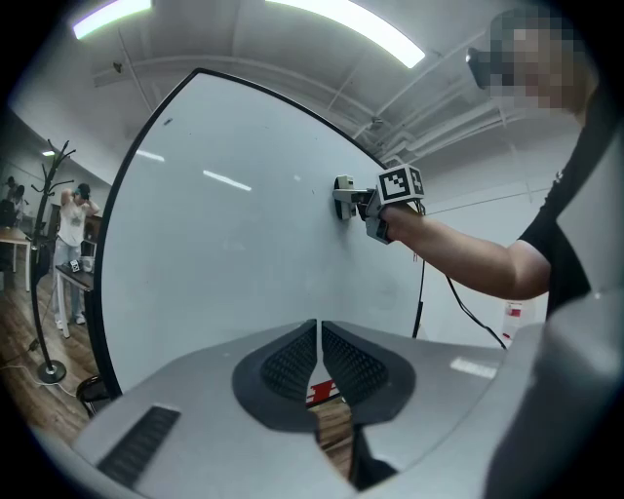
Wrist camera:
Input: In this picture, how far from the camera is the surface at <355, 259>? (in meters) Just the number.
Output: 0.431
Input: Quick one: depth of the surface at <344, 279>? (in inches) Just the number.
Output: 16.0
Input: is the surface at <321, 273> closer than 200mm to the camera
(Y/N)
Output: N
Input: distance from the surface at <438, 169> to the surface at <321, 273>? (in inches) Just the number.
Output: 99.8
